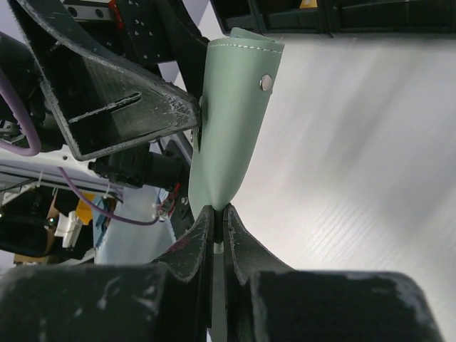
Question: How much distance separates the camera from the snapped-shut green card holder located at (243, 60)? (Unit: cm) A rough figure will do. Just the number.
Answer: 11

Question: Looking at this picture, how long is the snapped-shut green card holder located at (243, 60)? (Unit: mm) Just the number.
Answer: 85

